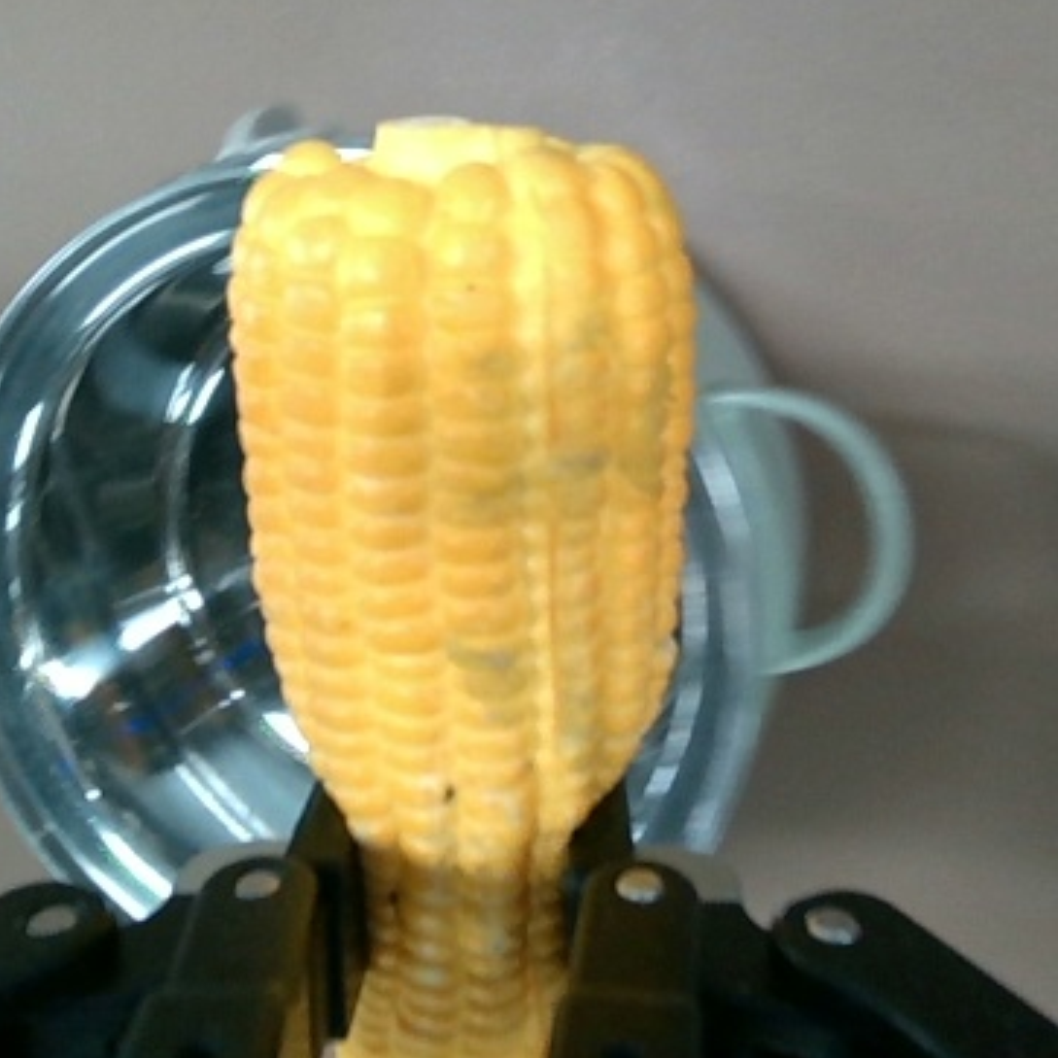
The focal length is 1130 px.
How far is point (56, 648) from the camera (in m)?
0.332
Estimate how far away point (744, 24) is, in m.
0.375
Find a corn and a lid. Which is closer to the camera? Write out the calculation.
Corn: at (464, 301), depth ≈ 10.6 cm
Lid: at (106, 663), depth ≈ 33.9 cm
Depths: 10.6 < 33.9
Closer: corn
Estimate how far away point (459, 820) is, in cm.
12.4
